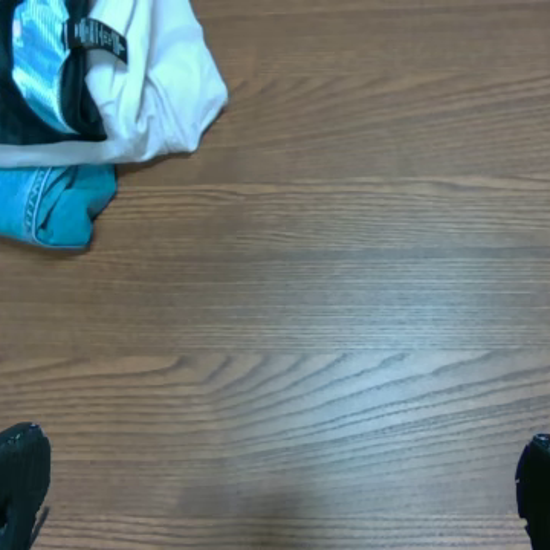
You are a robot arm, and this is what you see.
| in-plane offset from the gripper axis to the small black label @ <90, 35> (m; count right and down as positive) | (-0.158, -0.071) |
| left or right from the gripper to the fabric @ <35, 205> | left |
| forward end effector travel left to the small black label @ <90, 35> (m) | 0.369 |
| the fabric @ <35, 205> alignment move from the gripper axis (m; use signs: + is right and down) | (-0.211, 0.057) |
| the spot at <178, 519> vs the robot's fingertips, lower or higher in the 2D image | lower |
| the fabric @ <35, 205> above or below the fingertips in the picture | above |
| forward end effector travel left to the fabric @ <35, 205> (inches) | 12.9 |
